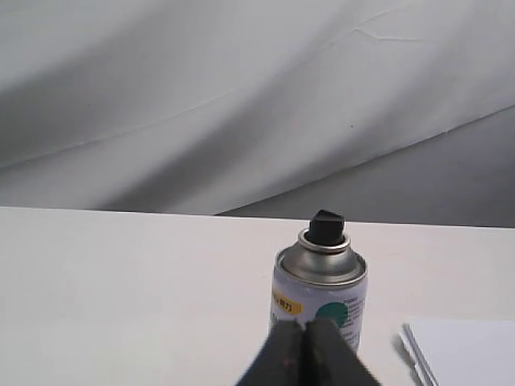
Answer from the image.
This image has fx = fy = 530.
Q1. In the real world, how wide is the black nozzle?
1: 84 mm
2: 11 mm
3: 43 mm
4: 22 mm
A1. 4

